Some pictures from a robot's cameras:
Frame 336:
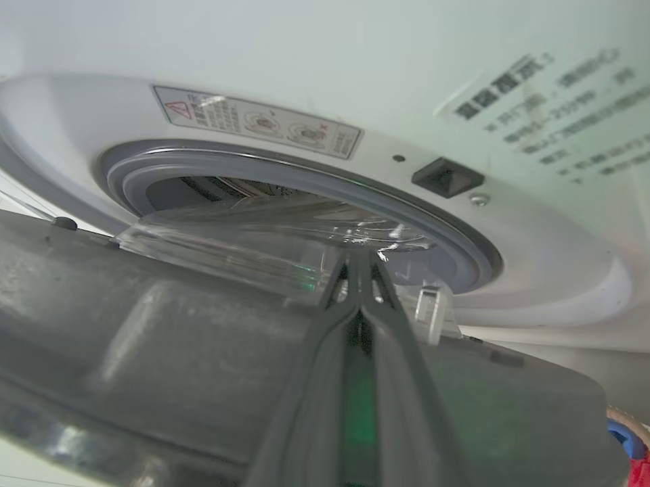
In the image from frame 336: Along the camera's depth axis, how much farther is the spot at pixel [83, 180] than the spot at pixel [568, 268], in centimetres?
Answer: 6.1 cm.
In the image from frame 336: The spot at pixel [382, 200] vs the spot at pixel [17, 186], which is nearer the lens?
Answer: The spot at pixel [382, 200].
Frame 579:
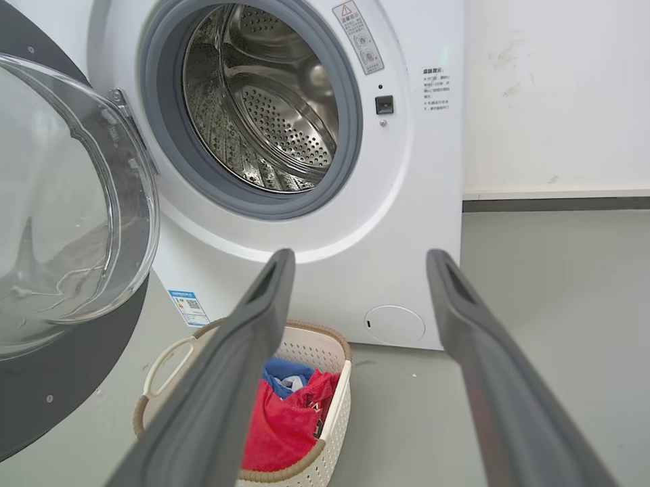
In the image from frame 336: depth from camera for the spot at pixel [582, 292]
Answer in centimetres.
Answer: 23.6 cm.
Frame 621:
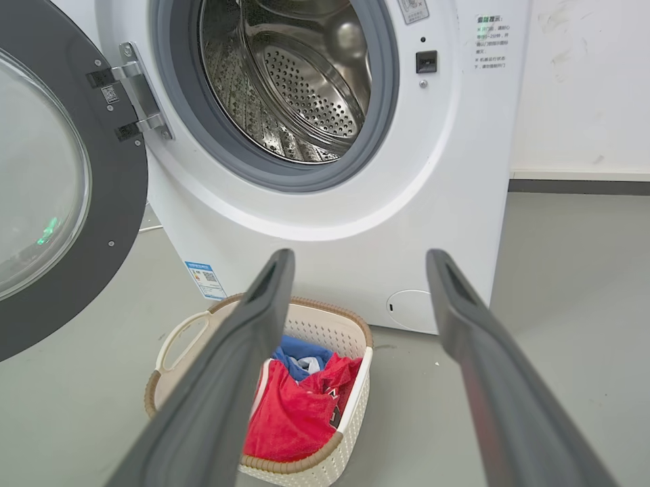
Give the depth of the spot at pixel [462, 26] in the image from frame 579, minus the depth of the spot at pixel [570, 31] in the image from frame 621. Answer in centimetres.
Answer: -37.6 cm.
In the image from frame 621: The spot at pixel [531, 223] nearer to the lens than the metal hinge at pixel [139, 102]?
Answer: No.
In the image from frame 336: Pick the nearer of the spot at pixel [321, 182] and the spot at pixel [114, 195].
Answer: The spot at pixel [321, 182].
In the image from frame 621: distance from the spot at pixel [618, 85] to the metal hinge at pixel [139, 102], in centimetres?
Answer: 101.6 cm.
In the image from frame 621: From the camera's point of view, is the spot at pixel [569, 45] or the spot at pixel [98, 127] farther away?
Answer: The spot at pixel [569, 45].
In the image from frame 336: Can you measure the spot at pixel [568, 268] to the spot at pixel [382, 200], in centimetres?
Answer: 14.1 cm.
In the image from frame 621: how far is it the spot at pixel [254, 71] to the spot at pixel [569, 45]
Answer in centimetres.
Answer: 74.3 cm.
